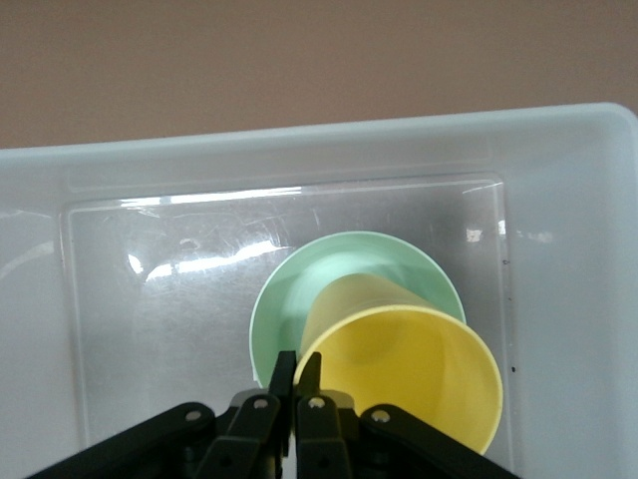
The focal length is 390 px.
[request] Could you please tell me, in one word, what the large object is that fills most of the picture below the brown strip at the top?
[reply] Bin
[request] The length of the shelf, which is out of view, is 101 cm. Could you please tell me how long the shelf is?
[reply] The shelf is 101 cm long.
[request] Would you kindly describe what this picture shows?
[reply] A black gripper is positioned over a translucent plastic bin that holds a yellow cup and a light green round dish.
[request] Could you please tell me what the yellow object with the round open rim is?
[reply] It is a cup.
[request] Give me the difference in range between the bowl located at (283,299) and point (584,167), the first being farther. (in mm) A rough figure will do. Number only.
[reply] 64
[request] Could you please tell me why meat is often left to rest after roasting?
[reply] Resting helps the meat hold on to its juices when it is cut.
